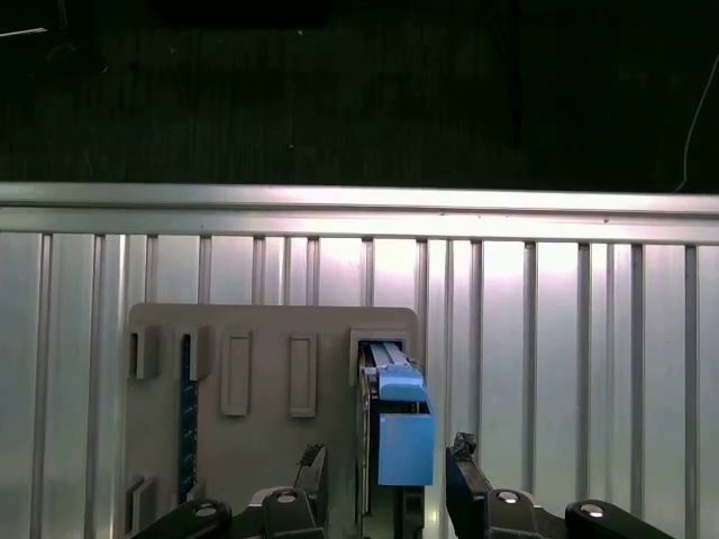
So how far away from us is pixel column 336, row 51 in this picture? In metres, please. 1.153 m
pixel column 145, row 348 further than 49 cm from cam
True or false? false
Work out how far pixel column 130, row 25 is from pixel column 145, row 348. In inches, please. 47.2 in
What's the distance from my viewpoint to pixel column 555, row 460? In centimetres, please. 32.0 cm
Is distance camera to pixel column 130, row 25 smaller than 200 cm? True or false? true
